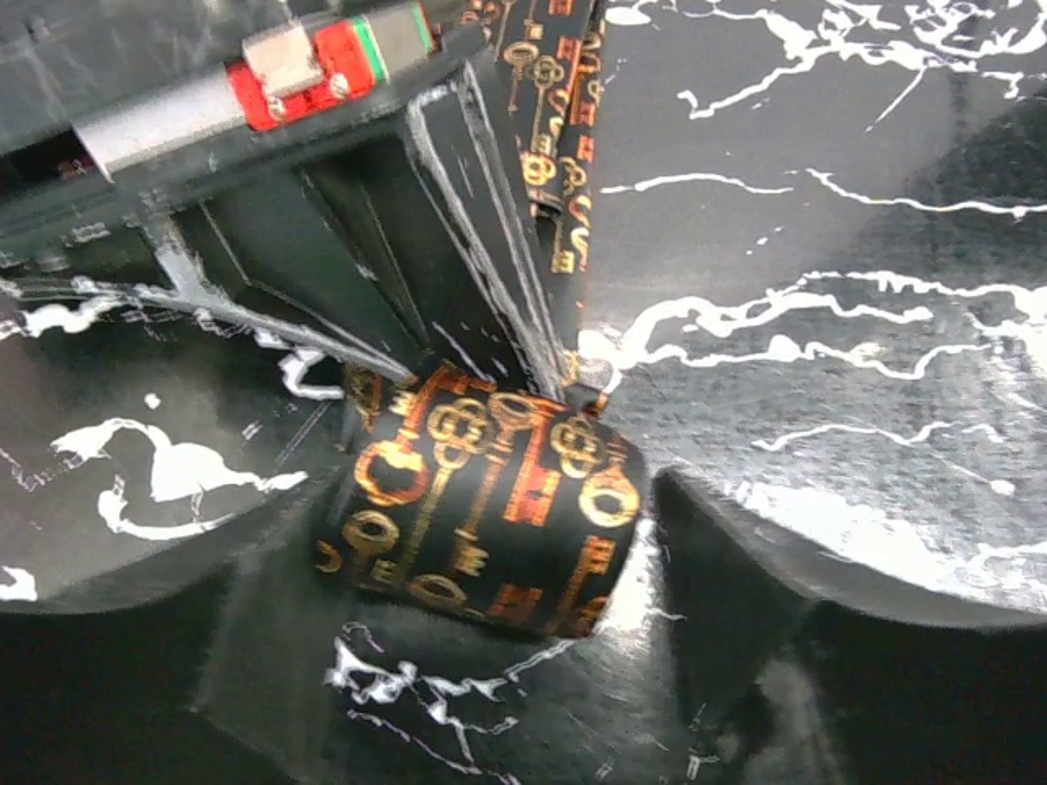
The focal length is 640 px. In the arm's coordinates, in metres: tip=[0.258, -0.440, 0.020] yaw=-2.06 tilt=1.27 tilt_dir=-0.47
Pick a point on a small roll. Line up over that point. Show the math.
Small roll: pixel (493, 502)
Where the gripper would land: (517, 481)
Gap right in the picture ~ -0.002 m
Gap up in the picture ~ -0.016 m
Picture right, in the arm's axes = (cos(yaw), sin(yaw)) = (cos(-2.06), sin(-2.06)) = (-0.470, -0.883)
Picture up, in the arm's axes = (-sin(yaw), cos(yaw)) = (0.883, -0.470)
Move = gap right * picture right + gap up * picture up = -0.002 * (-0.470, -0.883) + (-0.016) * (0.883, -0.470) = (-0.013, 0.009) m
New position = tip + move = (0.258, -0.440) + (-0.013, 0.009) = (0.245, -0.431) m
Distance to move = sqrt((-0.013)**2 + 0.009**2) = 0.016 m
Lined up to begin with (within 0.02 m)? 0.016 < 0.02, so yes
